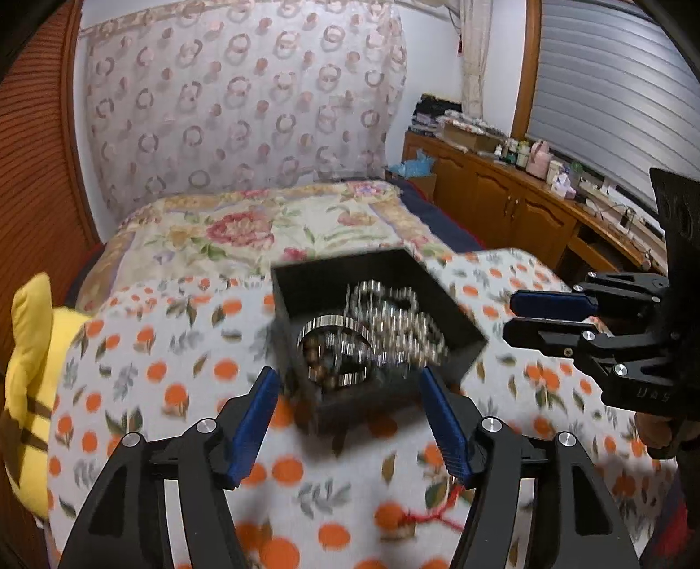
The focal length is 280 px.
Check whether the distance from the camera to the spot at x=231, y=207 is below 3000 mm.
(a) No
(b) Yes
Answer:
(b)
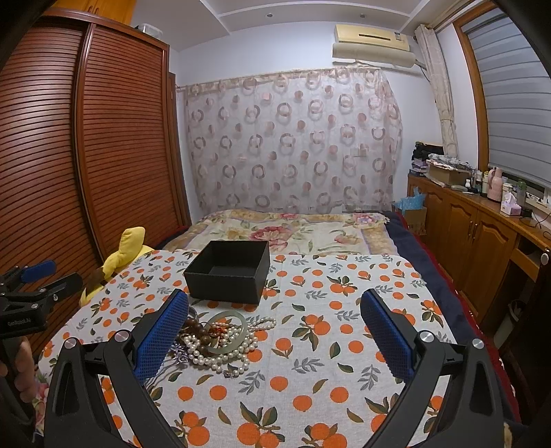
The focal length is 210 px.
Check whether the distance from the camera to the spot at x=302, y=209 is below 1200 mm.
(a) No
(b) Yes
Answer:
(a)
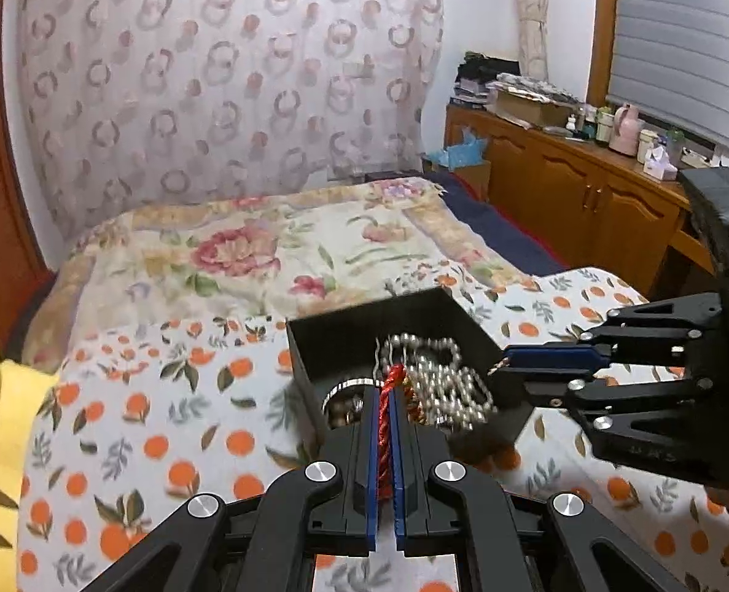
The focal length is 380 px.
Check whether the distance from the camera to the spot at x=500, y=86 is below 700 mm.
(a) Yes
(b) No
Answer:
(b)
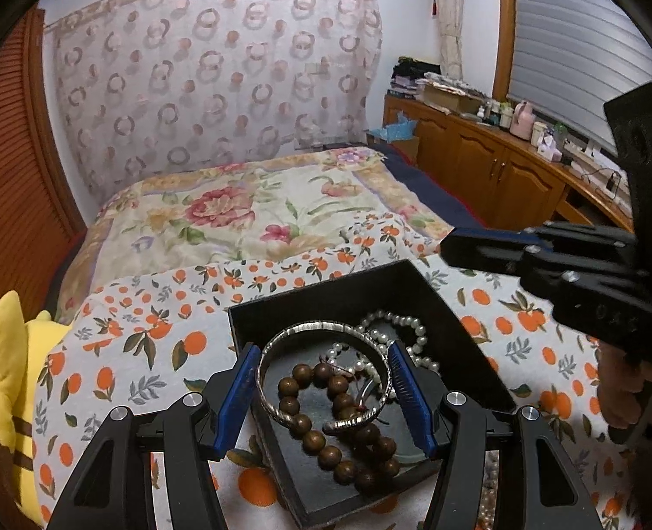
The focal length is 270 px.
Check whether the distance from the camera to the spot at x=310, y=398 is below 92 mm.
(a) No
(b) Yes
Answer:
(a)
